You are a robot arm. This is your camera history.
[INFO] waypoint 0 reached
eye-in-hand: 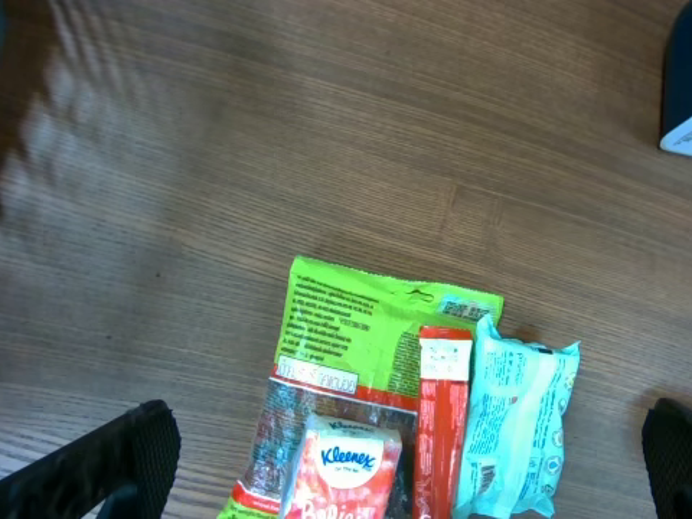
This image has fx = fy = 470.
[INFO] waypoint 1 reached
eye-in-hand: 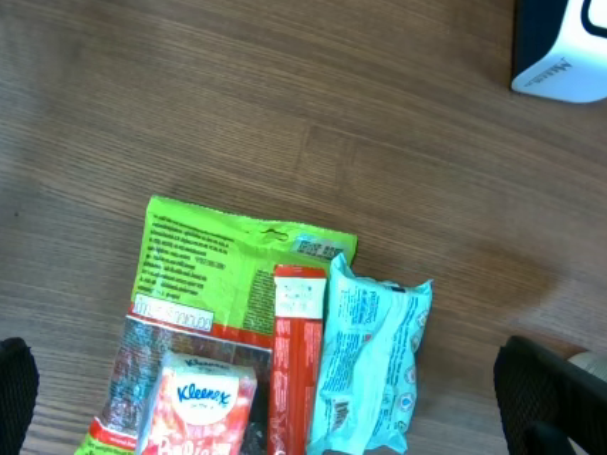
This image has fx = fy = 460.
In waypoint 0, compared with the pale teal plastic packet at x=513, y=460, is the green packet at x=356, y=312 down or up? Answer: up
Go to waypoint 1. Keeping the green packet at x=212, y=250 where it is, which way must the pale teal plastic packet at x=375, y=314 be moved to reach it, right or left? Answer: left
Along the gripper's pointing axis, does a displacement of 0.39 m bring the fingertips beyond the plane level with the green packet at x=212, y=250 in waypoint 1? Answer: yes
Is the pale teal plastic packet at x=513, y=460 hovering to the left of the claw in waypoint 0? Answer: no
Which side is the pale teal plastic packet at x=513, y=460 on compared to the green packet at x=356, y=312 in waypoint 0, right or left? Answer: right
